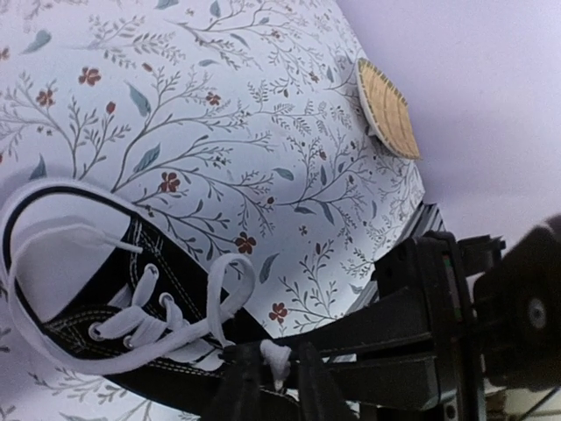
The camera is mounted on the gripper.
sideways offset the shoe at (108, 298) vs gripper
77 mm to the left

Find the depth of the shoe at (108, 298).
115 mm

